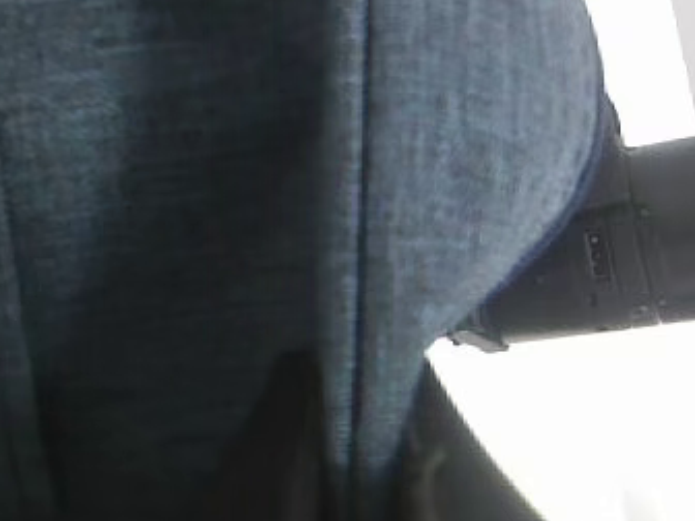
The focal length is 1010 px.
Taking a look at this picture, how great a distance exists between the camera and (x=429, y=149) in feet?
0.34

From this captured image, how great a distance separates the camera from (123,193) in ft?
0.45

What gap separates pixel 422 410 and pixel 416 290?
0.01 m

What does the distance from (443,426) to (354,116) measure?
0.03 meters

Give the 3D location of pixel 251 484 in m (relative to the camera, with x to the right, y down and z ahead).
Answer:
(-0.008, 0.019, 0.091)

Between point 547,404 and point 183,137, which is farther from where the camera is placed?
point 547,404

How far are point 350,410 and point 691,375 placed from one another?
0.66m

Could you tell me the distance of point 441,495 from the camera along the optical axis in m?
0.09

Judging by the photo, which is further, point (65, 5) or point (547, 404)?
point (547, 404)

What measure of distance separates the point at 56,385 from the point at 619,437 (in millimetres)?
537

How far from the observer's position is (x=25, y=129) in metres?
0.13

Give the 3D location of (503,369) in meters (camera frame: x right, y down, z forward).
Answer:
(0.080, 0.055, 0.535)

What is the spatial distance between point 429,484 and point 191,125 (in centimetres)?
6.5

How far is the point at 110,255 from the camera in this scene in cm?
13.8

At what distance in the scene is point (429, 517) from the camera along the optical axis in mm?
86

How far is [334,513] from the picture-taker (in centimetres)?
9.6

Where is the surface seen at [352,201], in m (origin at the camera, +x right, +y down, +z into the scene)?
(0.001, -0.006, 0.100)

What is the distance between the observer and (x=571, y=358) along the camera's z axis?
0.59 m

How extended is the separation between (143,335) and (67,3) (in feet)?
0.15

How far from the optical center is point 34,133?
134mm

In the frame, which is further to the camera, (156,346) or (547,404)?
(547,404)
